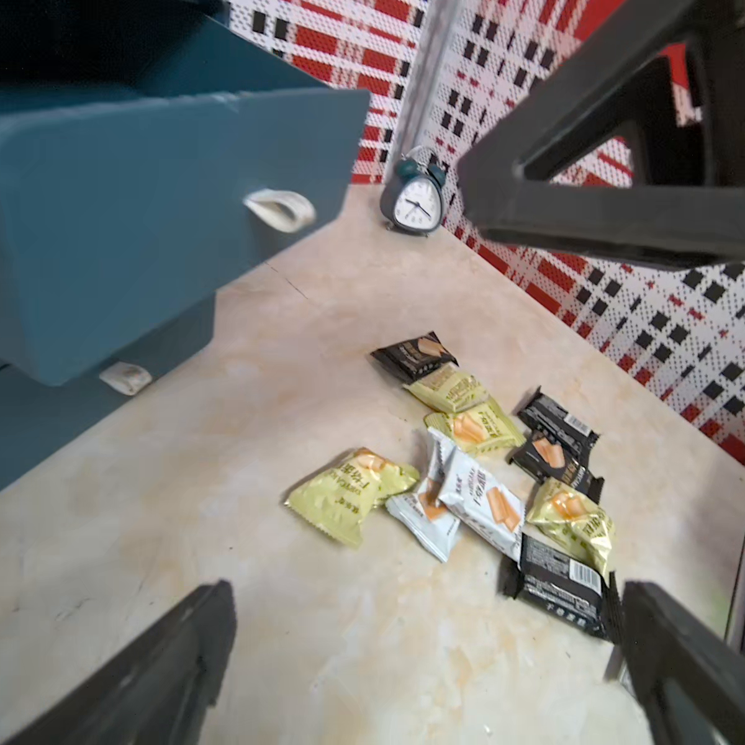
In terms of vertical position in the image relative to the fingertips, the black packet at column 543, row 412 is further up.
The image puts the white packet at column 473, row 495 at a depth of 301 mm.
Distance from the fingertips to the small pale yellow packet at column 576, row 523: 272 mm.
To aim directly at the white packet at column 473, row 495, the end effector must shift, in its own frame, down.
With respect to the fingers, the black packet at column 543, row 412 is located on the right.
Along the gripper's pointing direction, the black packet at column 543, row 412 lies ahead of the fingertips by 301 mm.
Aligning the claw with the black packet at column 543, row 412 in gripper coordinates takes 123 mm right and 144 mm down.
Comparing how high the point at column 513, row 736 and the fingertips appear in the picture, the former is lower.
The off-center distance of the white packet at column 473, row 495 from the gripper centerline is 36 mm right.
